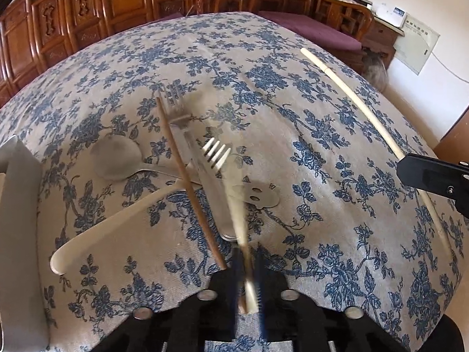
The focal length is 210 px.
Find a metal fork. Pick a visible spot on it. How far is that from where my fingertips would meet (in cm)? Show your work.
Where the fingertips would meet: at (247, 257), depth ≈ 13.1 cm
Metal fork: at (176, 111), depth ≈ 19.0 cm
Forward = object depth − fingertip depth = 19.0 − 13.1 = 5.9 cm
Right of the fingertips ≈ -7.4 cm
Down from the fingertips ≈ -12.9 cm
Total distance = √(forward² + right² + down²) = √(5.9² + (-7.4)² + (-12.9)²) = 16.0 cm
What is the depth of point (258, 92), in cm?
21.3
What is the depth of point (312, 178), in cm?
16.7
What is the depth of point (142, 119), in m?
0.183
